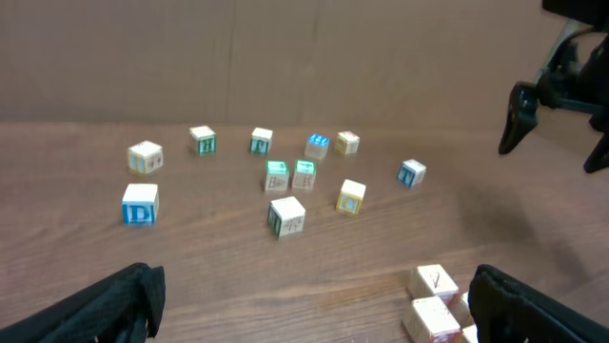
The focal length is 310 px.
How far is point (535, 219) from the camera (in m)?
0.478
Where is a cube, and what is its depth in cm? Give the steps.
Location: (145, 153)
Edge pixels: (145, 141), (145, 173)
Apparent size = 173 - 141 = 32 px
Actual size ≈ 4.3 cm
Distance from the camera = focal length × actual size / apparent size = 310 × 4.3 / 32 = 41.7 cm
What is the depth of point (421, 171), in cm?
49.1
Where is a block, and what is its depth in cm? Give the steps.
Location: (140, 198)
Edge pixels: (140, 184), (140, 224)
Apparent size = 224 - 184 = 40 px
Actual size ≈ 4.2 cm
Distance from the camera = focal length × actual size / apparent size = 310 × 4.2 / 40 = 32.5 cm
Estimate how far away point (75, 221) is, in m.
0.312
